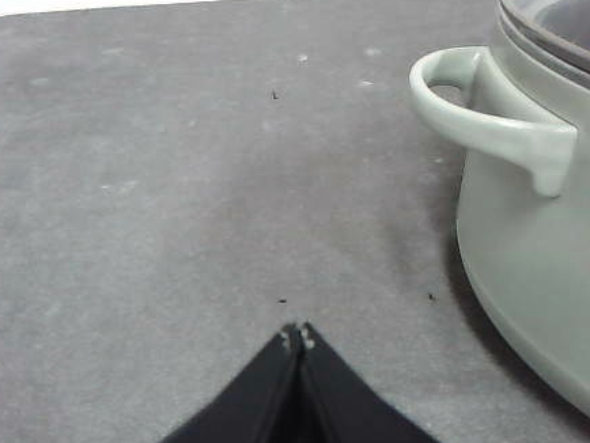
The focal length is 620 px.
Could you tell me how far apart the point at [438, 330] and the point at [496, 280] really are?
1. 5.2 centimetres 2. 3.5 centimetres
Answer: 1
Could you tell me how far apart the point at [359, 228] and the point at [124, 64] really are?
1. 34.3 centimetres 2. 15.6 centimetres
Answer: 1
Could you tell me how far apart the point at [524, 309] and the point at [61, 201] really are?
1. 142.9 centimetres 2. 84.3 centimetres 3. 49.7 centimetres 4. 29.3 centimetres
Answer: 4
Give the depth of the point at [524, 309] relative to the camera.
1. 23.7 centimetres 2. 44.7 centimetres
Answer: 1
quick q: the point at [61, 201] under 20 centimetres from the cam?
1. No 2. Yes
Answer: 1
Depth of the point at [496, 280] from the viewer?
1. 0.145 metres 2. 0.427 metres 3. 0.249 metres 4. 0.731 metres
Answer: 3
